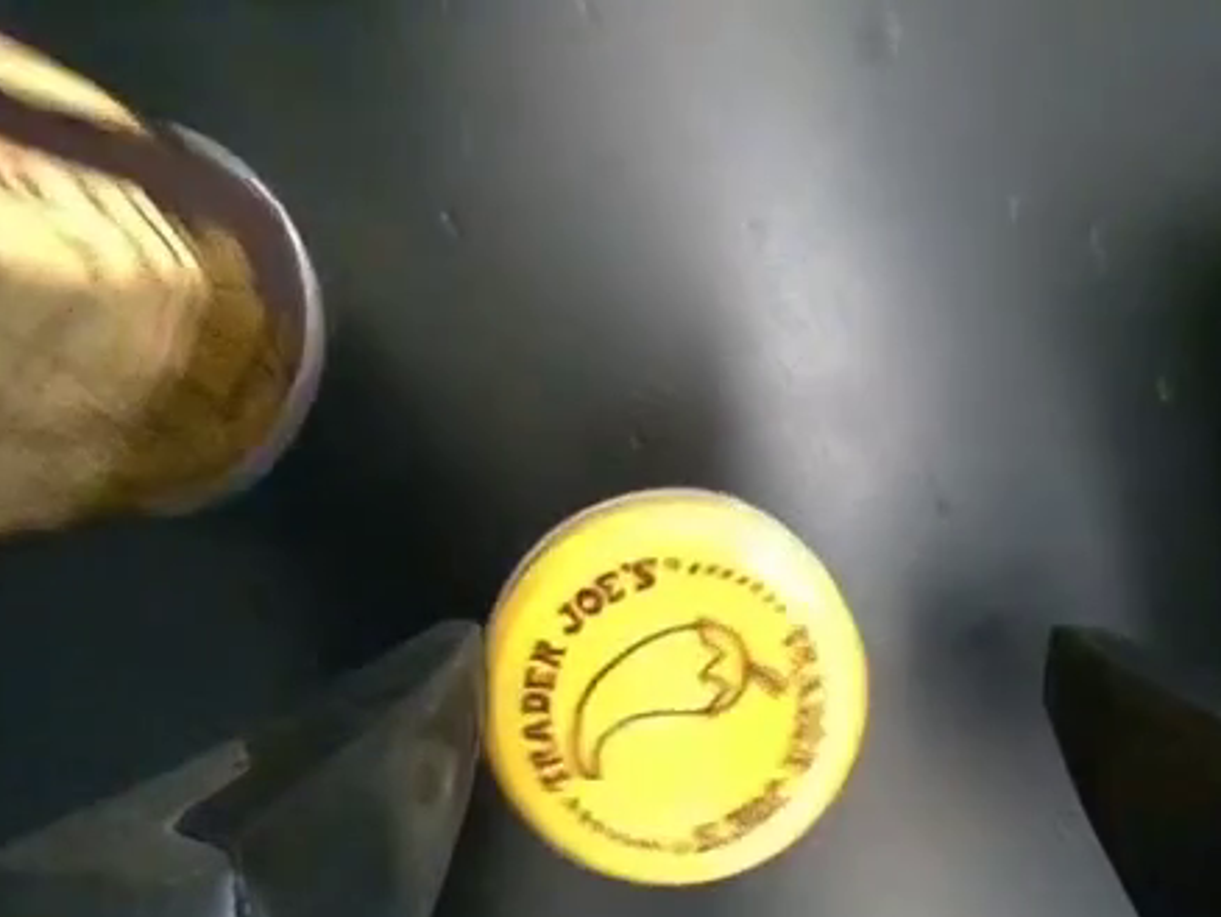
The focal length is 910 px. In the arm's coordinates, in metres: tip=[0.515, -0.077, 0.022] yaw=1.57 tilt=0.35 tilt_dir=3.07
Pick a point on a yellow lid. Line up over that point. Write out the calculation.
Yellow lid: at (678, 659)
Going straight down, the gripper lands at: (776, 664)
Gap right in the image ≈ -0.012 m
Gap up in the image ≈ 0.001 m
Image right, in the arm's axes = (cos(yaw), sin(yaw)) = (cos(1.57), sin(1.57)) = (0.001, 1.000)
Image up, in the arm's axes = (-sin(yaw), cos(yaw)) = (-1.000, 0.001)
Move = gap right × image right + gap up × image up = -0.012 × (0.001, 1.000) + 0.001 × (-1.000, 0.001) = (-0.001, -0.012) m
Target = tip + move = (0.515, -0.077) + (-0.001, -0.012) = (0.514, -0.089) m
Length of the move = √((-0.001)² + (-0.012)²) = 0.012 m
Lined up to begin with (within 0.02 m)? 0.012 < 0.02, so yes
